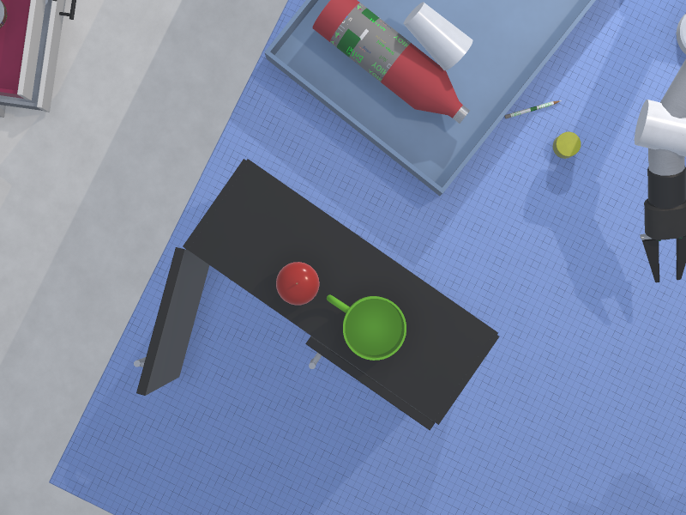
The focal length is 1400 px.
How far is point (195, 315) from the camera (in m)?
2.529
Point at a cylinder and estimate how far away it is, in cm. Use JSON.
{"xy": [567, 145], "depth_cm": 249.8}
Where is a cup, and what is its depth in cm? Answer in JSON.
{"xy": [437, 35], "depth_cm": 242.4}
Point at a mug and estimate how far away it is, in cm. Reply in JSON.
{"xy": [372, 326], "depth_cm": 209.1}
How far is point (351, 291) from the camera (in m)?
2.096
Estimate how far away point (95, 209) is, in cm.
342.3
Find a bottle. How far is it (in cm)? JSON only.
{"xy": [389, 57], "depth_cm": 245.4}
